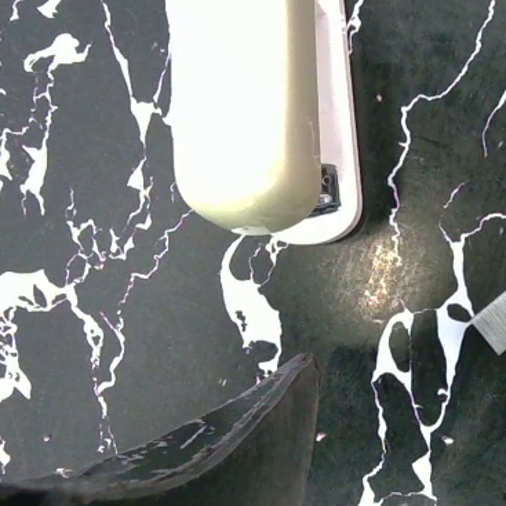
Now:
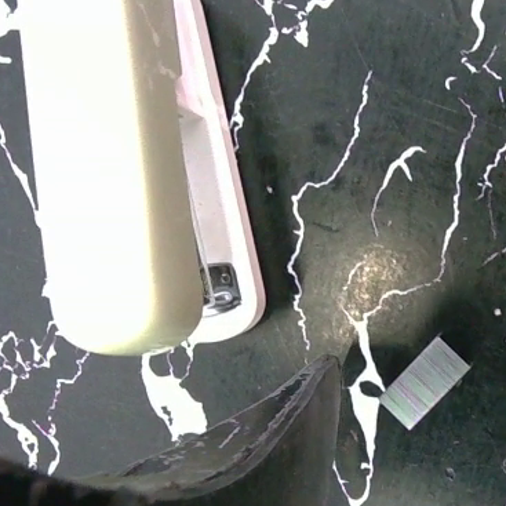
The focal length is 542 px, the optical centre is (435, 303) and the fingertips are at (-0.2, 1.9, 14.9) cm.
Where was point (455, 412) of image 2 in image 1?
out of view
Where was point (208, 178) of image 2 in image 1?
[325, 74]
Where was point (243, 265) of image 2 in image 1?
[346, 169]
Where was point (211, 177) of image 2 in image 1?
[326, 76]
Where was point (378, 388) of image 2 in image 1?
[467, 312]
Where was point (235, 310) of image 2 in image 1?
[331, 215]
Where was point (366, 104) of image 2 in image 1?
[491, 19]
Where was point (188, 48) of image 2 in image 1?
out of view
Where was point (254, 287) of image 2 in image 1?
[355, 193]
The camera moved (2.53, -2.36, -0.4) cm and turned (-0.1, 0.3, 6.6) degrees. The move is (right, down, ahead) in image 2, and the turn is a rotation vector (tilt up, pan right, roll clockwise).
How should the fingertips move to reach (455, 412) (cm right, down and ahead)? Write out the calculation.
Match in image 1: out of view, so can't triangulate
Depth ≈ 15.7 cm
Right of the camera = (x - centre x) × depth / focal length = (455 - 435) × 15.7 / 542 = 0.6 cm
Down from the camera = (y - centre y) × depth / focal length = (412 - 303) × 15.7 / 542 = 3.2 cm
From the fingertips = (right, down, depth) - fingertips = (0.6, 3.2, 15.7) - (-0.2, 1.9, 14.9) = (0.8, 1.3, 0.8) cm
Between the fingers? maybe
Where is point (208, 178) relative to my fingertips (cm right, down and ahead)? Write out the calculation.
Match in image 1: (325, 74)
Lens distortion: small
Corrected for the turn = (325, 74) rotated by (0.1, -0.3, -6.6) degrees = (296, 87)
Disparity in y = 87 - 178 = -91 px
Pixels from centre = 87 - 303 = -216 px
Depth = (focal length × move down - pixels from centre × move ahead) / disparity = (542 × (-2.36) - (-216) × (-0.4)) / (-91) = (-1279.12 - 86.4) / (-91) = -1365.52 / (-91) = 15.0 cm
Right of the camera = (x - centre x) × depth / focal length = (208 - 435) × 15.0 / 542 = -6.3 cm
Down from the camera = (y - centre y) × depth / focal length = (178 - 303) × 15.0 / 542 = -3.5 cm
From the fingertips = (right, down, depth) - fingertips = (-6.3, -3.5, 15.0) - (-0.2, 1.9, 14.9) = (-6.1, -5.4, 0.1) cm
Between the fingers? no
